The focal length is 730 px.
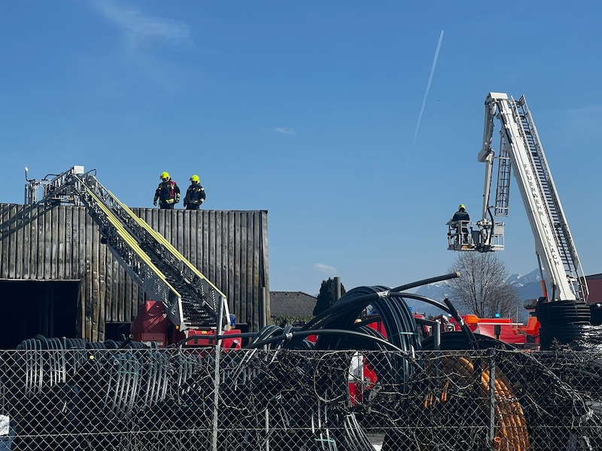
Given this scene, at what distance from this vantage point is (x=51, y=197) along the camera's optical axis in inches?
963

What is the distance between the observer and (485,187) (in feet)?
68.8

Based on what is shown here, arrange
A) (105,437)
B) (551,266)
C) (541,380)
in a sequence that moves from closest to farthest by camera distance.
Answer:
(105,437)
(541,380)
(551,266)

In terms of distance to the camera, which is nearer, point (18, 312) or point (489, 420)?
point (489, 420)

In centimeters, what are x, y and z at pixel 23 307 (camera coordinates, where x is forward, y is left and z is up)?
(2692, 1021, -301)

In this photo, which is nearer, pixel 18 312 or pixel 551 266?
pixel 551 266

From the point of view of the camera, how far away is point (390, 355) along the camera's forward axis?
684cm

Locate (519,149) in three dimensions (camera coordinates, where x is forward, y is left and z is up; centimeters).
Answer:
(1947, -582, 203)

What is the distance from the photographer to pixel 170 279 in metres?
21.5

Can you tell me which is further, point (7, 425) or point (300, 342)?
point (300, 342)

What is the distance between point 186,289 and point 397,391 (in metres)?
15.1

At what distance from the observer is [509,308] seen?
55219 millimetres

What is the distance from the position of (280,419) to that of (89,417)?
175 cm

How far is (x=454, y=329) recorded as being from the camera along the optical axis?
19.4 meters

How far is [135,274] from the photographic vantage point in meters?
20.5

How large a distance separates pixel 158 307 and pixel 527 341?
10.2m

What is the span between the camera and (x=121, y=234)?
21.1 metres

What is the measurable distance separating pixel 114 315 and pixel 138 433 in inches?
761

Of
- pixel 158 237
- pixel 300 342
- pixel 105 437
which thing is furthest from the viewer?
pixel 158 237

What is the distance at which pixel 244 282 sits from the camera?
2589 cm

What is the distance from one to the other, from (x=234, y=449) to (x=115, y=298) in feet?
63.6

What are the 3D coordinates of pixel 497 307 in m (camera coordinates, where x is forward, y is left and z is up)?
(52.47, -14.12, -5.86)

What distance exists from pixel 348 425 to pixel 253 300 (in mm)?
19807
